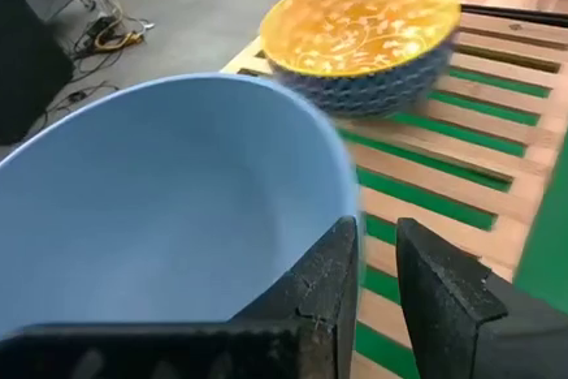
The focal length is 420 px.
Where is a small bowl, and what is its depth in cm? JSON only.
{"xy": [356, 33], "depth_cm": 28.3}
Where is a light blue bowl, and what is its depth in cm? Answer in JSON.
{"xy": [155, 209], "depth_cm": 19.6}
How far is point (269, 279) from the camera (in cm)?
17.9
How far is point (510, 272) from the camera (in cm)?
19.6
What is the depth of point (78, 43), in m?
2.52
